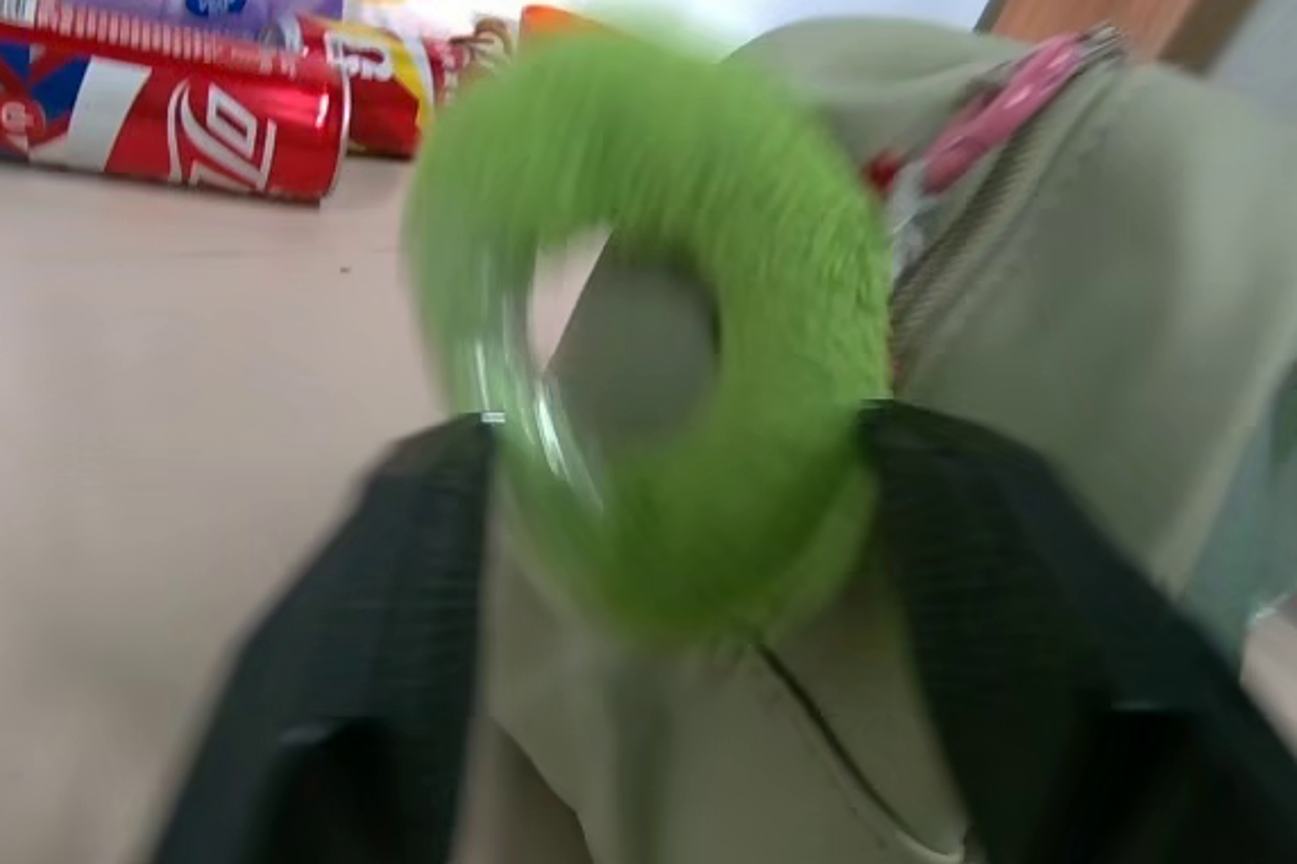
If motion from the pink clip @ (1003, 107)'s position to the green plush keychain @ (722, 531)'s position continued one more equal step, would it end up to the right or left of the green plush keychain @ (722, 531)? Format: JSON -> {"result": "left"}
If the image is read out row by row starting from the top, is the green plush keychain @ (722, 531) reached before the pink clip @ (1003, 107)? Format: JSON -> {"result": "no"}
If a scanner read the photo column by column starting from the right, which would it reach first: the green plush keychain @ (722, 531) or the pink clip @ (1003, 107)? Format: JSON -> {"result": "the pink clip"}
